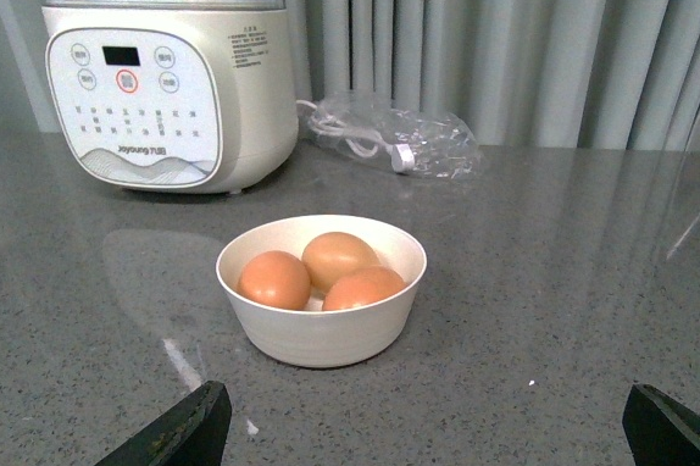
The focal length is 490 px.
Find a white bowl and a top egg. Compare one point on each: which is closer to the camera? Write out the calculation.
White bowl: pixel (309, 337), depth: about 24.2 cm
Top egg: pixel (335, 254), depth: about 29.6 cm
Compare the depths: 24.2 < 29.6
Closer: white bowl
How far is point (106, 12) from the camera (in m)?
0.382
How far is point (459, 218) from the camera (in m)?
0.456
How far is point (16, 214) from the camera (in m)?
0.449
